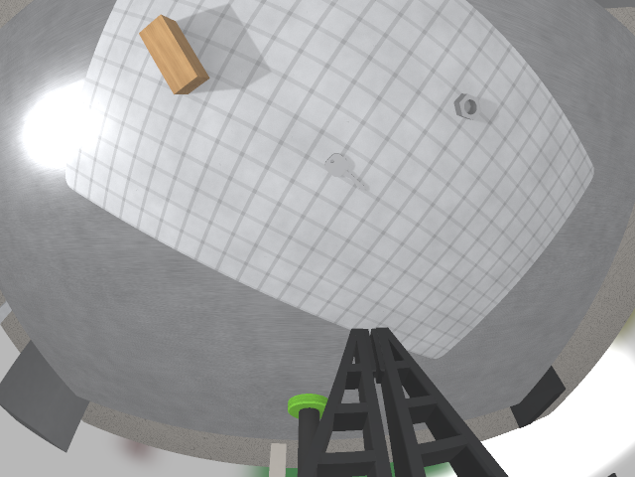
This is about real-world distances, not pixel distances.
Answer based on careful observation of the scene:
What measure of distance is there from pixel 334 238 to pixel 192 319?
0.26 m

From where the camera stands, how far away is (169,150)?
27.2 cm

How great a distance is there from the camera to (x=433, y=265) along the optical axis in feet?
1.15

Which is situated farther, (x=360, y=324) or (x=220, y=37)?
(x=360, y=324)

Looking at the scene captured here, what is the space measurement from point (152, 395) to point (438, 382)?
66.9cm

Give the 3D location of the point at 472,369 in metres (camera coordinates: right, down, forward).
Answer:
(0.332, 0.279, 0.485)

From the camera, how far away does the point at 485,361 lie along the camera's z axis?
47.6 cm

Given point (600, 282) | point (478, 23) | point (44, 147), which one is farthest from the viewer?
point (600, 282)

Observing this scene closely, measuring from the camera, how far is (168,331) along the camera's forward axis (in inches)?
16.08

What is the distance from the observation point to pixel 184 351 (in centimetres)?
43.3

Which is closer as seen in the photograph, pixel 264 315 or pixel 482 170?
pixel 482 170

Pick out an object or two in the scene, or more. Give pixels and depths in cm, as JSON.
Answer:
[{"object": "nut", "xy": [473, 106], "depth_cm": 24.7}, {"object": "block", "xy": [174, 56], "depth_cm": 19.6}]

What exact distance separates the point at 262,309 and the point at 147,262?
18.0cm

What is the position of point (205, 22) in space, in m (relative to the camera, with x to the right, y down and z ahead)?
(-0.114, -0.220, 0.208)

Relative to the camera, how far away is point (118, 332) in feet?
1.37

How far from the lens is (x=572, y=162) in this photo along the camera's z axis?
276 millimetres

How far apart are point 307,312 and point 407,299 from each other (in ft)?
0.47

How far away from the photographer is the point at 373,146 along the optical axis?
0.28m
